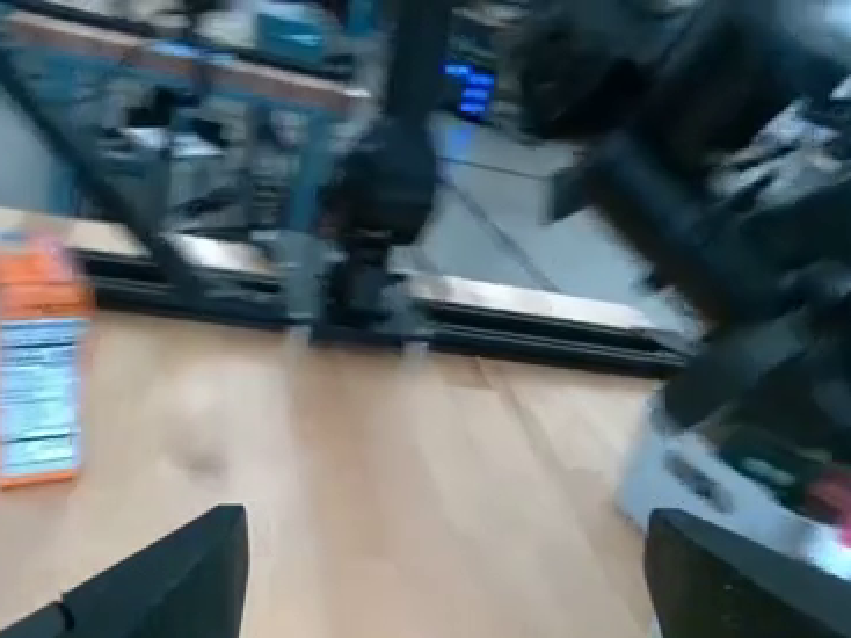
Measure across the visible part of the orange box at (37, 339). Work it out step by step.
True span: about 13.6 cm
Edge pixels: (26, 232), (52, 481)
Span in the image = sqrt((52 - 26)^2 + (481 - 232)^2) = 250 px
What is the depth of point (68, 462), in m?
0.424
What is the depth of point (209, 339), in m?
0.614
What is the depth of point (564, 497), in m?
0.545
